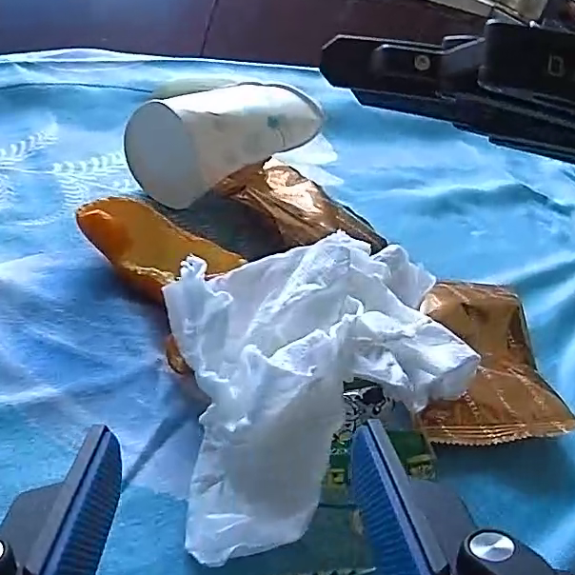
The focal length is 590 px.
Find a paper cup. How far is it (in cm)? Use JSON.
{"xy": [220, 129], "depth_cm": 25.7}
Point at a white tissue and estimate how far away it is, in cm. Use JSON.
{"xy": [306, 358], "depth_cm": 16.2}
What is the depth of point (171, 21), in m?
0.718
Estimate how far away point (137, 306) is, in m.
0.225
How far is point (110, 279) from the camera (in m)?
0.232
